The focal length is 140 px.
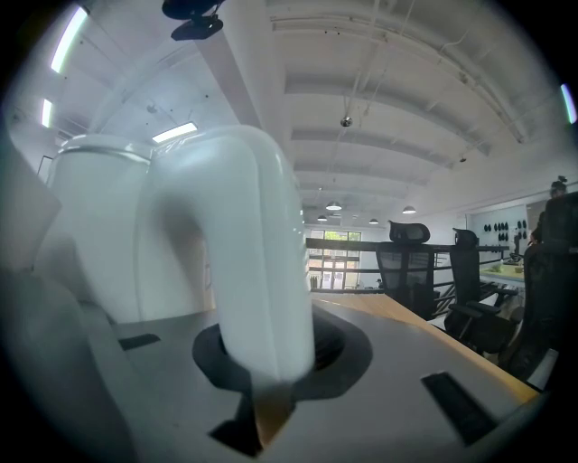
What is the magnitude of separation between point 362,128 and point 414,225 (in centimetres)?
323.3

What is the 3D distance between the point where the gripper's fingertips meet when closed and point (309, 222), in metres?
6.592

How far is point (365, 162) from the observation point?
3.941 m

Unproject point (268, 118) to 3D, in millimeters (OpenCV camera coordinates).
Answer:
(-476, -2535, 2586)

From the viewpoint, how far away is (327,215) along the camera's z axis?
6.327 meters

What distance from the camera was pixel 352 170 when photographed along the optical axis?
4.403m

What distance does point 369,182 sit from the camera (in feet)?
15.684

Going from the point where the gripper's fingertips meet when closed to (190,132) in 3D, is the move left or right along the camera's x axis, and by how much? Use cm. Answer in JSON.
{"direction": "left", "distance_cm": 184.9}

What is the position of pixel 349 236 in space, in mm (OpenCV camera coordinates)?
(2966, 381, 6321)

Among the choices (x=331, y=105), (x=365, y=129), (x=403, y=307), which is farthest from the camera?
(x=365, y=129)

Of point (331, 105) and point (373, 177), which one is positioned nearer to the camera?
point (331, 105)

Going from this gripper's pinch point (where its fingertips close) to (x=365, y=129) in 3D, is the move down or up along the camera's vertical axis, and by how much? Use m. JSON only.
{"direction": "up", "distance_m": 2.520}

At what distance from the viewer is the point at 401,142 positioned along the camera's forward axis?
273.4 centimetres

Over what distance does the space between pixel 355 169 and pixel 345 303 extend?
5065 millimetres

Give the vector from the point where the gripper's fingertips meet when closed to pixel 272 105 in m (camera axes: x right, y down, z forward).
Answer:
(-0.350, -2.618, 2.130)

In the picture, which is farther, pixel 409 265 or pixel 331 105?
pixel 331 105

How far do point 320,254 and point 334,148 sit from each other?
200.15 inches

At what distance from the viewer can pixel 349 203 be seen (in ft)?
19.341

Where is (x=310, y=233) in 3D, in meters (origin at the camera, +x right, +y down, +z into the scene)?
(1.018, 0.248, 6.597)

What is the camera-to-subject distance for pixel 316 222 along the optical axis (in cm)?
654.5

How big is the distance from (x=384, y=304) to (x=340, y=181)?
5386 mm

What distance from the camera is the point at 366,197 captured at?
5628mm

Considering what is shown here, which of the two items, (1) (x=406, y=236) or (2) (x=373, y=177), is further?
(2) (x=373, y=177)

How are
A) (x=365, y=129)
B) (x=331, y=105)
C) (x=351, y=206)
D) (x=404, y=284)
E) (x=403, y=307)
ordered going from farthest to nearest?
1. (x=351, y=206)
2. (x=365, y=129)
3. (x=331, y=105)
4. (x=404, y=284)
5. (x=403, y=307)

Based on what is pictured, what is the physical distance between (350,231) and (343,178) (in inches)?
102.78

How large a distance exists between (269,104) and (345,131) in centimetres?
196.9

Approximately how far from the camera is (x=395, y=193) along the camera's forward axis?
4.970 metres
